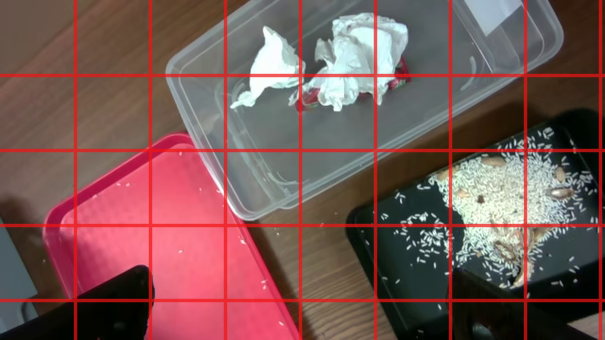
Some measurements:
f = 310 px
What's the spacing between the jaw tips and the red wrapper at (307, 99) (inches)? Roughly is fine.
11 inches
